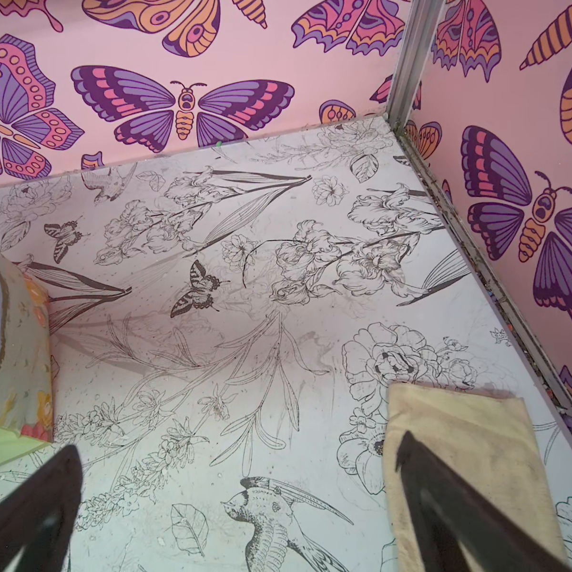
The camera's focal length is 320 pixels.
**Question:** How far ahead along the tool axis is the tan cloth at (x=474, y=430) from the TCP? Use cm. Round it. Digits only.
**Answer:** 16

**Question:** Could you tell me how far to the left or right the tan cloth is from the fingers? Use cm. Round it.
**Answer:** right 23

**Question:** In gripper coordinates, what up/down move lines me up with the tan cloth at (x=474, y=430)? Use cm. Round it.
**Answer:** down 17

